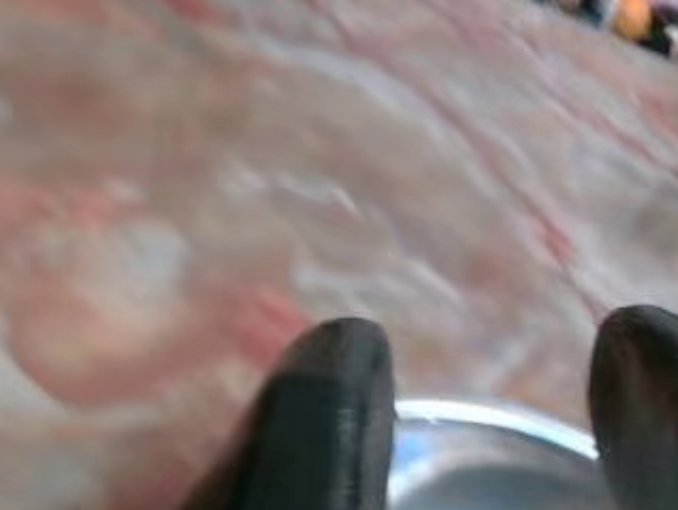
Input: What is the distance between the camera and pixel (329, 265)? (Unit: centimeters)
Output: I'd say 34.1 cm.
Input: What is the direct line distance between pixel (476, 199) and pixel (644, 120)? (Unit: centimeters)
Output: ~32.5 cm
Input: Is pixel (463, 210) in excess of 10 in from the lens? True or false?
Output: true
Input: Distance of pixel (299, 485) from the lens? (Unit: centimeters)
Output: The depth is 6.5 cm.
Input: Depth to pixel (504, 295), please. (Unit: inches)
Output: Looks like 14.7 in.
